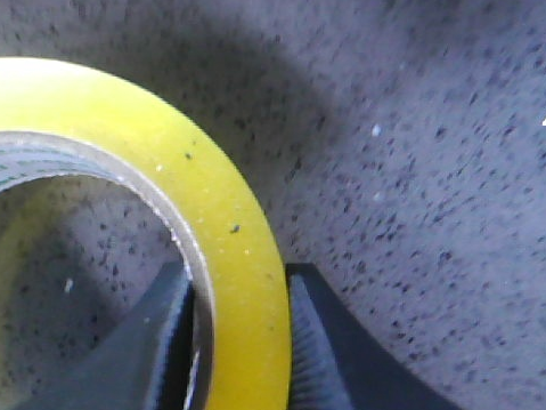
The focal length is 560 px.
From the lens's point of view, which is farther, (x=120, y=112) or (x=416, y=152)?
(x=416, y=152)

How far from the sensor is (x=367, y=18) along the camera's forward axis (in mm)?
175

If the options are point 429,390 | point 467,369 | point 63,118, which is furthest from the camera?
point 467,369

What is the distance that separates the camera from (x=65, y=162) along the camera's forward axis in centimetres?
11.8

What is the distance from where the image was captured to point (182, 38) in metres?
0.177

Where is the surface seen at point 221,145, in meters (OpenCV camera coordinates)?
(-0.016, -0.018, 0.173)

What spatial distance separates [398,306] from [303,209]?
0.039 meters

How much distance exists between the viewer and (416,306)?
167mm

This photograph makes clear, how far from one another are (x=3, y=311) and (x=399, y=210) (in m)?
0.124

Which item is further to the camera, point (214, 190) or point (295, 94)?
point (295, 94)

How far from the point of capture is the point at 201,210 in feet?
0.331

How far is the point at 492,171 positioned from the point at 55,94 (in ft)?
0.412

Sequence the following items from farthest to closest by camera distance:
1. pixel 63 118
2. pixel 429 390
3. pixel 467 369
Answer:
1. pixel 467 369
2. pixel 63 118
3. pixel 429 390

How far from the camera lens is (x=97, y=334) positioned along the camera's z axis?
171mm

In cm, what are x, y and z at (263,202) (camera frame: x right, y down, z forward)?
(-0.3, -0.1, 17.1)

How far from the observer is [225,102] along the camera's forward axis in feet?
0.574

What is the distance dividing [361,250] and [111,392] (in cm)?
11.0

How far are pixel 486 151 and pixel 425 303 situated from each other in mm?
48

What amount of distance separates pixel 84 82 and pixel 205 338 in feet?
0.166

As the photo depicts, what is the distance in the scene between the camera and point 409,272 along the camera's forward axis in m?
0.168

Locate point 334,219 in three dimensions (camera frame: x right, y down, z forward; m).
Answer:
(0.018, 0.004, 0.171)

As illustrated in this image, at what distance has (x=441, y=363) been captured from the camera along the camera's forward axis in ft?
0.542

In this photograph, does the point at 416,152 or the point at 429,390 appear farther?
the point at 416,152
